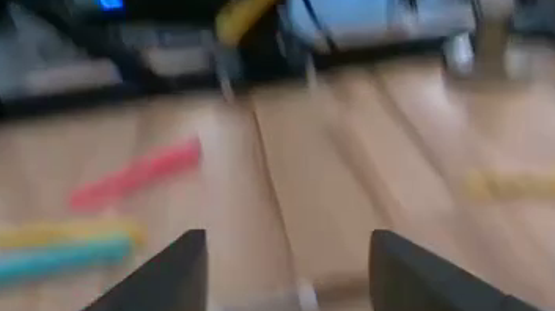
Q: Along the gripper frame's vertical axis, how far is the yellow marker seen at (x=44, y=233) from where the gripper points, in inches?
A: Down: 5.7 in
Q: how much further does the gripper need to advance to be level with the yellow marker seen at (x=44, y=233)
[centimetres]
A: Approx. 28.1 cm
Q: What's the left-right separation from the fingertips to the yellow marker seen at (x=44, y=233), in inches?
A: Left: 7.0 in
